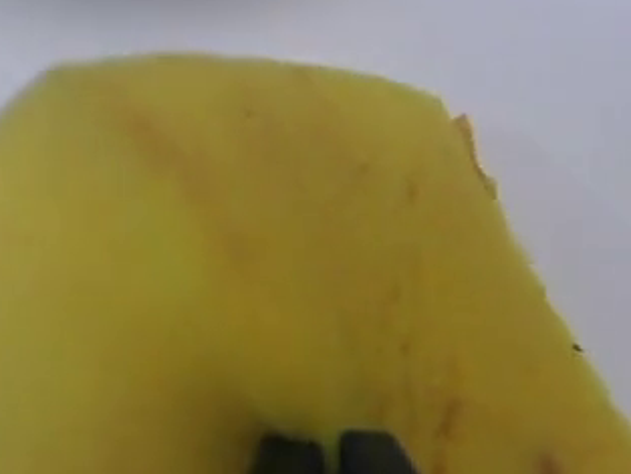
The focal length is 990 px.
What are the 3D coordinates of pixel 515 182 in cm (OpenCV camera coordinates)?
(3.9, -1.1, 19.6)

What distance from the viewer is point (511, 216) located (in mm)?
195

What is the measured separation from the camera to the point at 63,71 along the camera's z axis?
0.200 metres

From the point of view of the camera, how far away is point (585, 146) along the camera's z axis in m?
0.192

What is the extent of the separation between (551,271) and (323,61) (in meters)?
0.067

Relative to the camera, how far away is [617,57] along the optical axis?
192 mm

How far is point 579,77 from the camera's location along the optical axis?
0.637 ft

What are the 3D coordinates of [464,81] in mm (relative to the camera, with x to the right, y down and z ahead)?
(30, -31, 203)

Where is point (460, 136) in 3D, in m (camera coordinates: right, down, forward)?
(0.029, -0.020, 0.198)

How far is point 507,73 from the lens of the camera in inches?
7.87

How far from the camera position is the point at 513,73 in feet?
0.655

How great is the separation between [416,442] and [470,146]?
0.229 feet

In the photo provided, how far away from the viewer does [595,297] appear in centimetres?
18.7

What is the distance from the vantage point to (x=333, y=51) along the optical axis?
21.6cm
